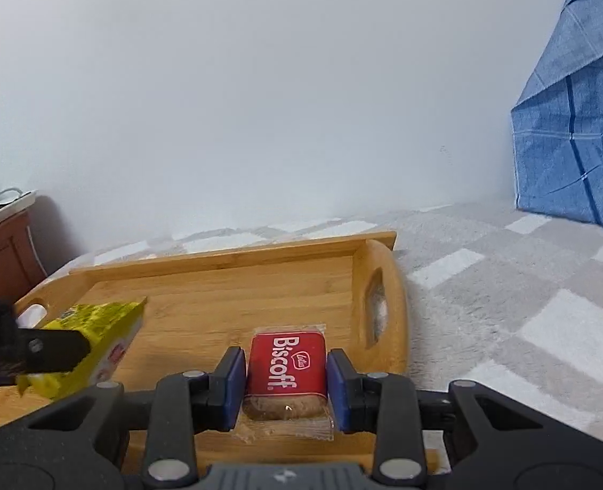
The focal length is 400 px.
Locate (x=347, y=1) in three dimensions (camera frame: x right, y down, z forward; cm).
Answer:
(6.7, -34.2, 48.3)

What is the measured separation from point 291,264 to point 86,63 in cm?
49.7

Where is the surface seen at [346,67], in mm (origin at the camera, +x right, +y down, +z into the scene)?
(65, -252, 524)

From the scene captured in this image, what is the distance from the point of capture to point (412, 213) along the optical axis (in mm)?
537

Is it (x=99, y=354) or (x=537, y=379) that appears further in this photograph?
(x=537, y=379)

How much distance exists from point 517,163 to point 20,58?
853 millimetres

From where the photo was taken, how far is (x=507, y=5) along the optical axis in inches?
17.77

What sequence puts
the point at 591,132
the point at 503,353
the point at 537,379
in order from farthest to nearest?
1. the point at 591,132
2. the point at 503,353
3. the point at 537,379

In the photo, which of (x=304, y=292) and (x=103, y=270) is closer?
(x=304, y=292)

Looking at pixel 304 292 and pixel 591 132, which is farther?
pixel 591 132

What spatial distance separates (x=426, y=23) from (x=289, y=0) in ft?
0.642

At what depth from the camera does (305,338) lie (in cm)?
14.9

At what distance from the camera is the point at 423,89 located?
1.720 ft

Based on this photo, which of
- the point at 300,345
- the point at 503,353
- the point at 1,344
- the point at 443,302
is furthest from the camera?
the point at 443,302

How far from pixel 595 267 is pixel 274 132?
0.456 meters

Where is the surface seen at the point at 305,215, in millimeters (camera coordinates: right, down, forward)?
(6, -46, 619)

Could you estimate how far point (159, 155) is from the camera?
1.967ft

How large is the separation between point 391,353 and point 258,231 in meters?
0.397

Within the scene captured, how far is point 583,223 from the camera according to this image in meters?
0.407

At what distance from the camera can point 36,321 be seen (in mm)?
344

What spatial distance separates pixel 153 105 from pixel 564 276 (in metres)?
0.590

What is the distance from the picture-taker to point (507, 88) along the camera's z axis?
0.506 m

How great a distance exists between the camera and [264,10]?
1.633 feet
